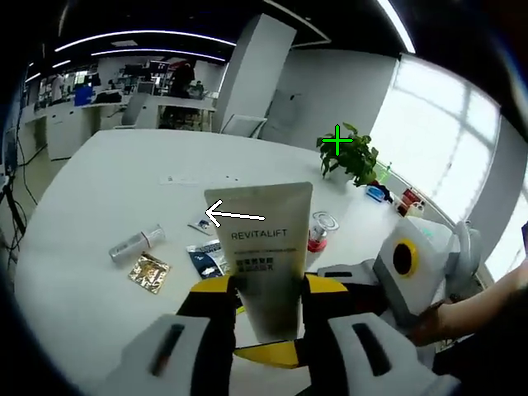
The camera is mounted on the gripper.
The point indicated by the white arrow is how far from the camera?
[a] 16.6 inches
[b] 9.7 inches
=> [a] 16.6 inches
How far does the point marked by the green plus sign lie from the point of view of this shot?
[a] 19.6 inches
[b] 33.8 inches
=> [b] 33.8 inches
